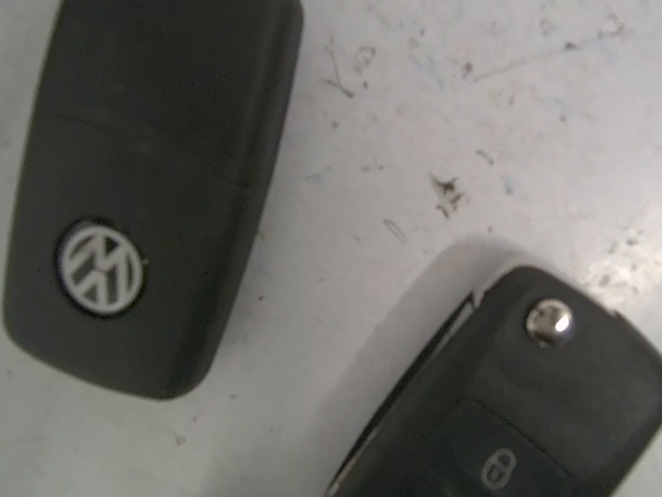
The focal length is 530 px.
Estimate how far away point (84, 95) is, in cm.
7.1
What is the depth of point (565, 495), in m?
0.07
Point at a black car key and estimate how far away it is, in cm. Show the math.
Pixel: (178, 30)
Opposite edges: (34, 112), (272, 166)
Apparent span = √((272 − 34)² + (166 − 112)²) = 244 px
Actual span ≈ 3.3 cm
Depth = focal length × actual span / apparent span = 530 × 3.3 / 244 = 7.2 cm
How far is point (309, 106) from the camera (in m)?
0.08
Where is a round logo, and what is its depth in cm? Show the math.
Pixel: (99, 257)
Opposite edges: (61, 243), (138, 295)
Apparent span = √((138 − 61)² + (295 − 243)²) = 93 px
Actual span ≈ 1.3 cm
Depth = focal length × actual span / apparent span = 530 × 1.3 / 93 = 7.4 cm
